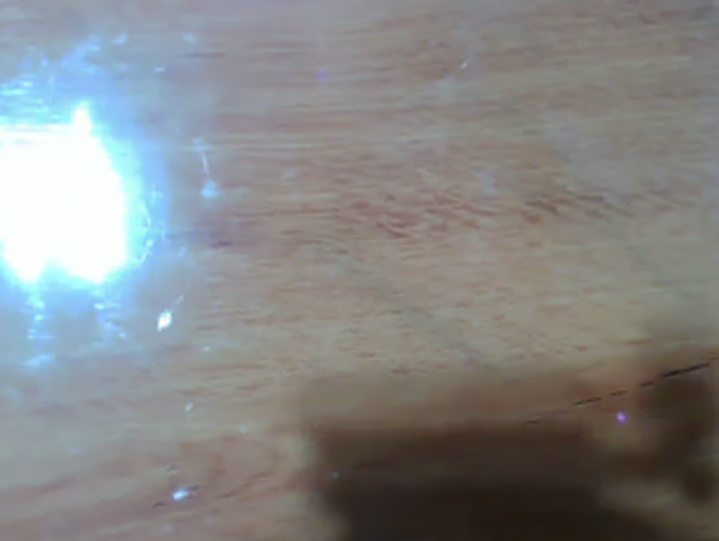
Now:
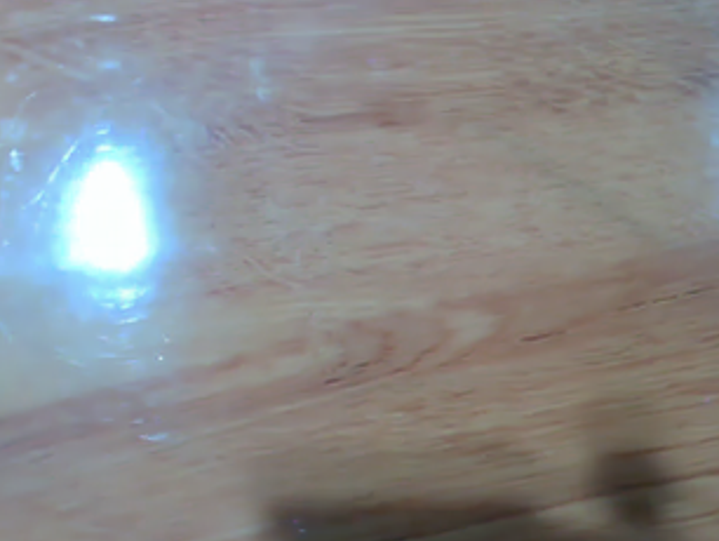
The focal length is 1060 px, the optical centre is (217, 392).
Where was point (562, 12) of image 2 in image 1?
[403, 133]
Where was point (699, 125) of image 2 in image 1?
[542, 252]
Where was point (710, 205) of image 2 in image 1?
[553, 334]
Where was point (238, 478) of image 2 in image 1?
out of view
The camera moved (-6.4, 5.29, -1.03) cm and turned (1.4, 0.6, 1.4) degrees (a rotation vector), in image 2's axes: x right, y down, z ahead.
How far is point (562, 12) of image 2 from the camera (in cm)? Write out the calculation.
Match in image 1: (403, 133)
Lens distortion: small
With the camera's turn undone = (403, 133) rotated by (-1.4, -0.6, -1.4) degrees = (385, 156)
Parallax in x = 385 − 562 = -177 px
Pixels from centre = 385 − 217 = 168 px
Depth = (focal length × move right − pixels from centre × move ahead) ÷ parallax = (1060 × (-6.4) − 168 × (-1.03)) ÷ (-177) = (-6784 − (-173.04)) ÷ (-177) = -6610.96 ÷ (-177) = 37.4 cm
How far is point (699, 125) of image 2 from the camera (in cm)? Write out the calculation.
Match in image 1: (542, 252)
Lens distortion: small
With the camera's turn undone = (542, 252) rotated by (-1.4, -0.6, -1.4) degrees = (526, 271)
Parallax in x = 526 − 699 = -173 px
Pixels from centre = 526 − 217 = 309 px
Depth = (focal length × move right − pixels from centre × move ahead) ÷ parallax = (1060 × (-6.4) − 309 × (-1.03)) ÷ (-173) = (-6784 − (-318.27)) ÷ (-173) = -6465.73 ÷ (-173) = 37.4 cm
